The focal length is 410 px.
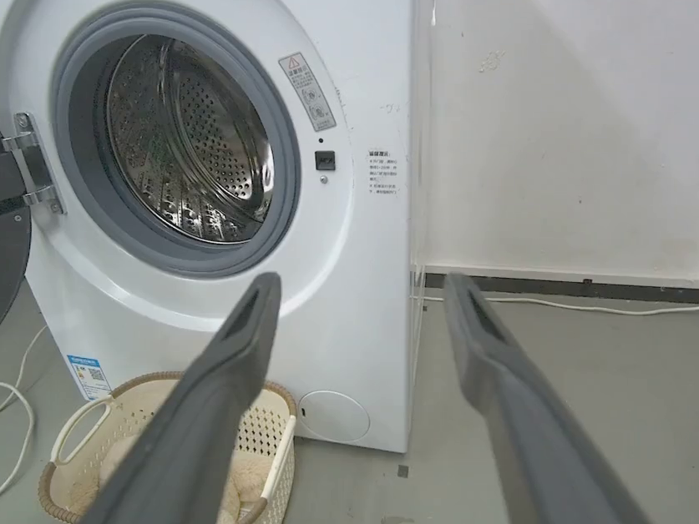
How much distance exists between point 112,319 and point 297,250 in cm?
34.8

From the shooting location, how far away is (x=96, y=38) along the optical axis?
459 mm

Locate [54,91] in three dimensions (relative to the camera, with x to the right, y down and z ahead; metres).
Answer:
(-0.369, -0.214, 0.504)

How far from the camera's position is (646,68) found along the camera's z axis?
77.5cm

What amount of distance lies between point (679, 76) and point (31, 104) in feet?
3.583

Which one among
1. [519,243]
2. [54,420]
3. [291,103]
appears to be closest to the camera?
[291,103]

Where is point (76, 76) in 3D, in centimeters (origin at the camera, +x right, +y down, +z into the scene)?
(-33.2, -22.6, 49.0)

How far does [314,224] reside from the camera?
0.503 metres

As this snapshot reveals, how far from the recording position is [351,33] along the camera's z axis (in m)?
0.380

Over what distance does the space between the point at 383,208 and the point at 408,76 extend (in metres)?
0.134

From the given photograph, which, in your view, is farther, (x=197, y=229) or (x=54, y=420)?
(x=54, y=420)

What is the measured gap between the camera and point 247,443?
66.8 cm

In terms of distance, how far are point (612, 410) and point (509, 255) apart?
0.419 meters

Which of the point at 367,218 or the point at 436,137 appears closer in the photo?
the point at 367,218

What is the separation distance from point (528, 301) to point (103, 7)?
39.73 inches

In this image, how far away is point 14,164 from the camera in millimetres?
525

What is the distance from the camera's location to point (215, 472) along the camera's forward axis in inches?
2.79

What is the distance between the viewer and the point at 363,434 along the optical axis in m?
0.638

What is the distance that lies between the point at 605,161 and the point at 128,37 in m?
0.902

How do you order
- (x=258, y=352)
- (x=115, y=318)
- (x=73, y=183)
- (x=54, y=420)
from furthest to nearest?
(x=54, y=420) → (x=115, y=318) → (x=73, y=183) → (x=258, y=352)

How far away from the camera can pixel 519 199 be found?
3.120 feet

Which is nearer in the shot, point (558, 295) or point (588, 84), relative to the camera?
point (588, 84)

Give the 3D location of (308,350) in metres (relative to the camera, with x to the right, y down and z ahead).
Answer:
(-0.057, 0.123, 0.575)
